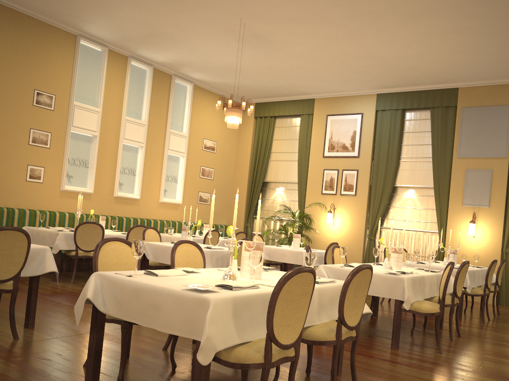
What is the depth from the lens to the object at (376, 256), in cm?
649.6
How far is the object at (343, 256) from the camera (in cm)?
568.5
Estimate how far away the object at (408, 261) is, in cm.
569.8
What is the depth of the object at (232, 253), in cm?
365.0
